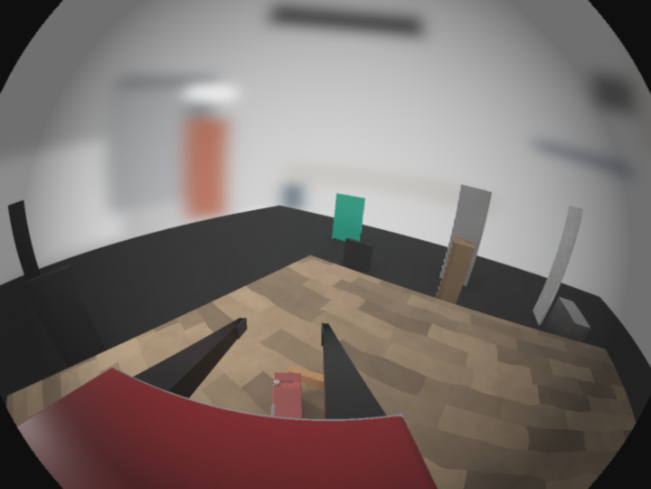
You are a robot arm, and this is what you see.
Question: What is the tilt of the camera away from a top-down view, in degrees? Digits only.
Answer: 70

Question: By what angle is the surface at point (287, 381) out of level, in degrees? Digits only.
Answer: 0

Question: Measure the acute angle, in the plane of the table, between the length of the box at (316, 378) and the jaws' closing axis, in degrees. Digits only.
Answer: 17

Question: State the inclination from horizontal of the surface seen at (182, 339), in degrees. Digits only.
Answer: 0

